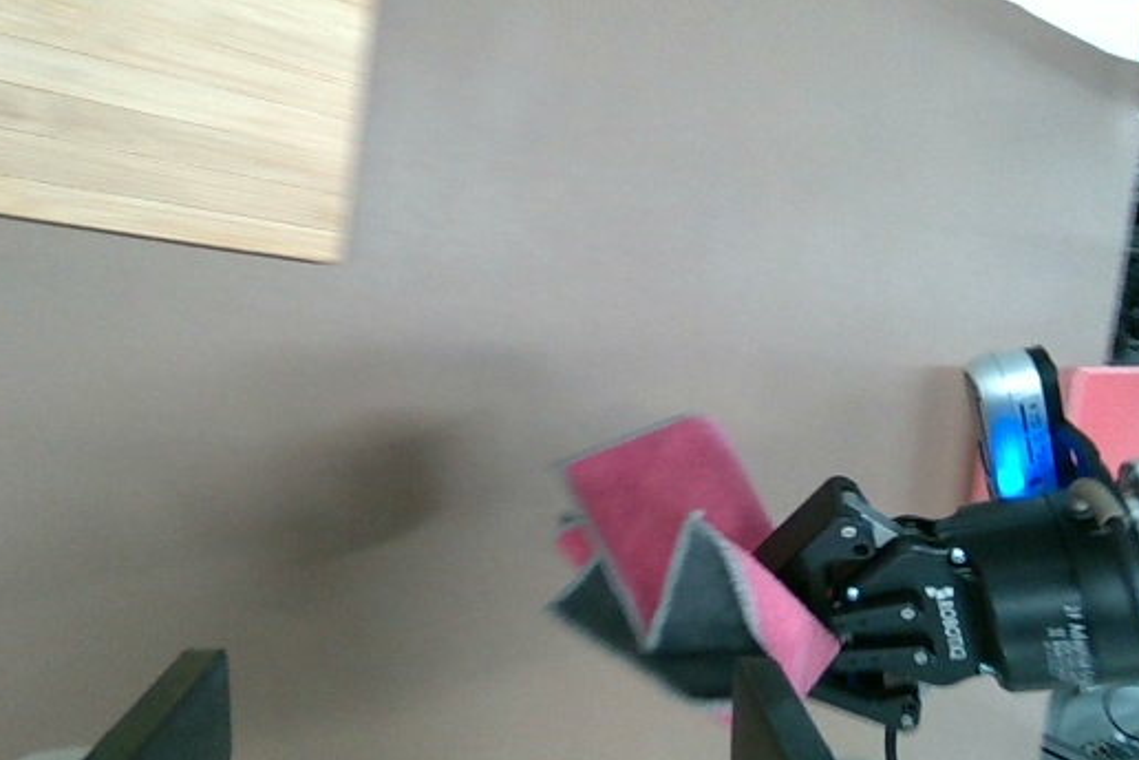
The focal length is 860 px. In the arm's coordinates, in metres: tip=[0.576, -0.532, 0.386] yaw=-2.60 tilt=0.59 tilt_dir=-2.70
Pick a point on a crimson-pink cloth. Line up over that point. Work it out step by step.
Crimson-pink cloth: pixel (674, 476)
Where the gripper would land: (137, 417)
Error right in the picture ≈ 0.191 m
Error up in the picture ≈ -0.016 m
Picture right, in the arm's axes = (cos(yaw), sin(yaw)) = (cos(-2.60), sin(-2.60)) = (-0.857, -0.516)
Picture up, in the arm's axes = (-sin(yaw), cos(yaw)) = (0.516, -0.857)
Move = error right * picture right + error up * picture up = 0.191 * (-0.857, -0.516) + (-0.016) * (0.516, -0.857) = (-0.172, -0.085) m
Target = tip + move = (0.576, -0.532) + (-0.172, -0.085) = (0.404, -0.617) m
Length of the move = sqrt((-0.172)^2 + (-0.085)^2) = 0.192 m
Lined up to begin with (within 0.02 m)? 0.192 >= 0.02, so no
